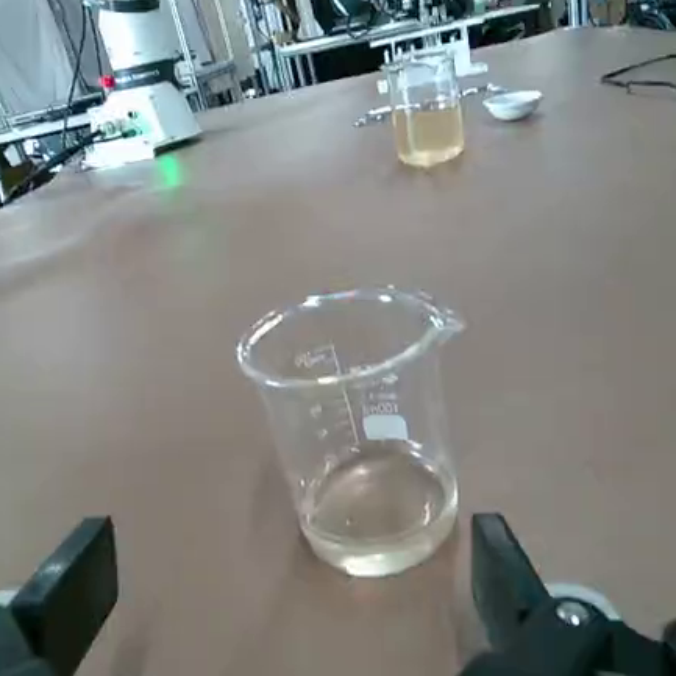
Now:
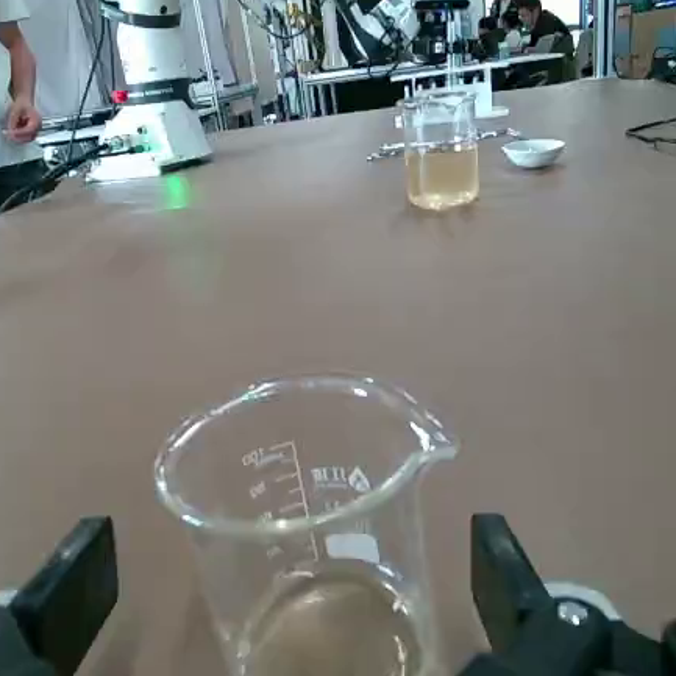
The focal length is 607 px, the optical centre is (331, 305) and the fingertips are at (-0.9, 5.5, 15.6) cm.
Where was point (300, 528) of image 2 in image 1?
[348, 381]
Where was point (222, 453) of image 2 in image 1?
[277, 355]
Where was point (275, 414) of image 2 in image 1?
[320, 321]
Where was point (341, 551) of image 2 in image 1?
[376, 433]
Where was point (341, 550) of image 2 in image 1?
[376, 431]
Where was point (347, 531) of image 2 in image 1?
[381, 412]
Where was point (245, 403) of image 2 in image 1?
[298, 311]
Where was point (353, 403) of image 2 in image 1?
[380, 308]
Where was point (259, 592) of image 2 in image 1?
[317, 461]
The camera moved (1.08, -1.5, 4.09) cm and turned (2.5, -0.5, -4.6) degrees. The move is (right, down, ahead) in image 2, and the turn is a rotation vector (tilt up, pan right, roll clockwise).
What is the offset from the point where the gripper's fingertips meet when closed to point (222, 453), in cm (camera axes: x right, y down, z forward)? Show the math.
Match in image 1: (277, 355)
Lens distortion: small
Corrected for the turn = (277, 355) rotated by (-2.5, 0.5, 4.6) degrees = (277, 377)
Disparity in y = 377 − 453 = -76 px
Pixels from centre = 377 − 305 = 72 px
Depth = (focal length × move down − pixels from centre × move ahead) / disparity = (607 × (-1.5) − 72 × 4.09) / (-76) = (-910.5 − 294.48) / (-76) = -1204.98 / (-76) = 15.9 cm
Right of the camera = (x − centre x) × depth / focal length = (222 − 331) × 15.9 / 607 = -2.9 cm
Down from the camera = (y − centre y) × depth / focal length = (453 − 305) × 15.9 / 607 = 3.9 cm
From the fingertips = (right, down, depth) − fingertips = (-2.9, 3.9, 15.9) − (-0.9, 5.5, 15.6) = (-2.0, -1.6, 0.3) cm
Between the fingers? maybe
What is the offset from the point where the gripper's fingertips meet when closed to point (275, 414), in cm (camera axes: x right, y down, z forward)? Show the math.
Match in image 1: (320, 321)
Lens distortion: small
Corrected for the turn = (320, 321) rotated by (-2.5, 0.5, 4.6) degrees = (323, 347)
Disparity in y = 347 − 414 = -67 px
Pixels from centre = 347 − 305 = 42 px
Depth = (focal length × move down − pixels from centre × move ahead) / disparity = (607 × (-1.5) − 42 × 4.09) / (-67) = (-910.5 − 171.78) / (-67) = -1082.28 / (-67) = 16.2 cm
Right of the camera = (x − centre x) × depth / focal length = (275 − 331) × 16.2 / 607 = -1.5 cm
Down from the camera = (y − centre y) × depth / focal length = (414 − 305) × 16.2 / 607 = 2.9 cm
From the fingertips = (right, down, depth) − fingertips = (-1.5, 2.9, 16.2) − (-0.9, 5.5, 15.6) = (-0.6, -2.6, 0.6) cm
Between the fingers? no
